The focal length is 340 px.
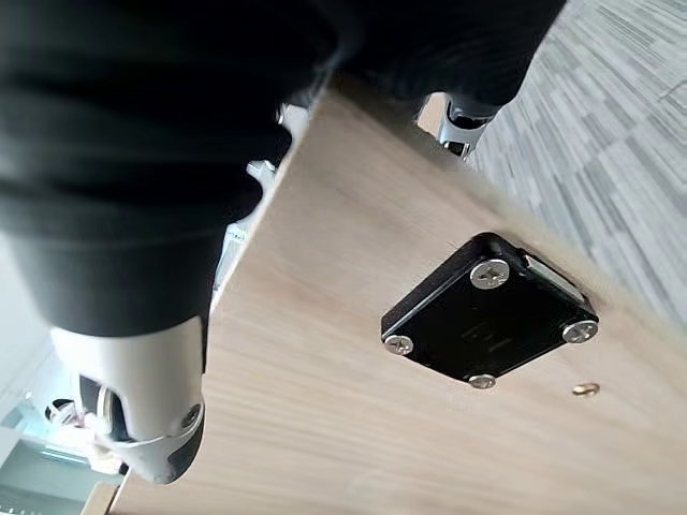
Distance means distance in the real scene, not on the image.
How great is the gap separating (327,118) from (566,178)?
50.99 inches

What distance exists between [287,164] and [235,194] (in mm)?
52

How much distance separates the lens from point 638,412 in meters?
0.20

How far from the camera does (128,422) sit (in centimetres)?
7.0

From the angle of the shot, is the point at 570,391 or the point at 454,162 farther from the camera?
the point at 570,391

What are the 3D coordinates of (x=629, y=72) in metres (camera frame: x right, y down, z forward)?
(0.974, -0.645, 1.053)

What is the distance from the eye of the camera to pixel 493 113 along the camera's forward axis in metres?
0.11

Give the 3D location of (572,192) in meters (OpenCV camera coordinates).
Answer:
(0.772, -0.252, 1.052)

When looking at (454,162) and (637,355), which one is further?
(637,355)

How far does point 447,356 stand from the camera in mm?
147

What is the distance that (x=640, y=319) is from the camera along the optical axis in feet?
0.50

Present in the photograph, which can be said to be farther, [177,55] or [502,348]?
[502,348]

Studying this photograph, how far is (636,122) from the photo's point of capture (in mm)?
960

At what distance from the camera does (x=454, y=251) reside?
0.13 m

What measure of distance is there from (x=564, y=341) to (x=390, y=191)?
99 millimetres

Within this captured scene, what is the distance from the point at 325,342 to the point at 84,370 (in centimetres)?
11.3

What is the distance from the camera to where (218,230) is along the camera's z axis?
0.202 ft

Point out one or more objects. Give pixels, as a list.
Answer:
- small black plate [487, 314]
